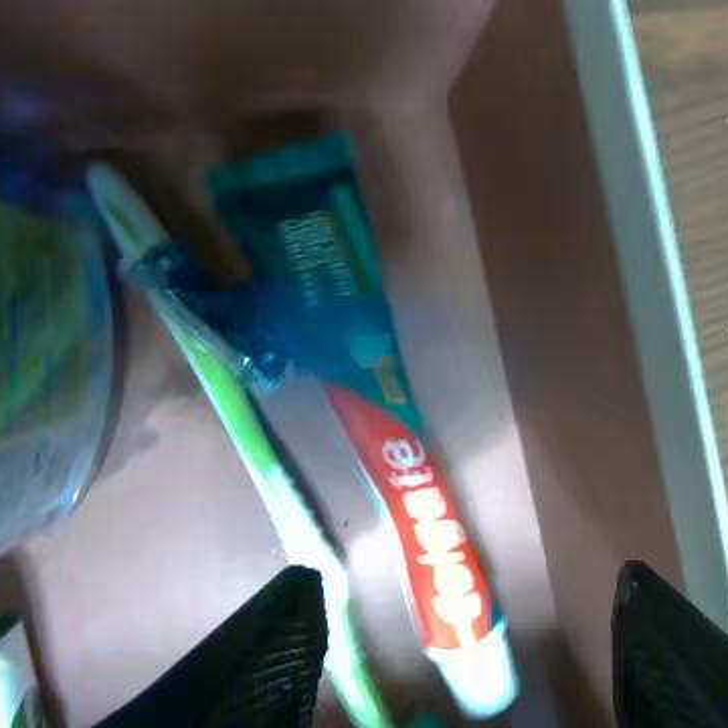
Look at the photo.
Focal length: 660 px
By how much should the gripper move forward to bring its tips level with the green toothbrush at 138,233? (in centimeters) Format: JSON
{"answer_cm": 8}
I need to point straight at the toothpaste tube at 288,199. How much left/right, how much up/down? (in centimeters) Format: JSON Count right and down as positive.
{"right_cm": -4, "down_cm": -4}
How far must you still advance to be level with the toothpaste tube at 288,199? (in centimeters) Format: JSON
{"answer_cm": 8}
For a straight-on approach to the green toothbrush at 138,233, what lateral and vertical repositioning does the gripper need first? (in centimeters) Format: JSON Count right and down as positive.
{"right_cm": -7, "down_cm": -3}
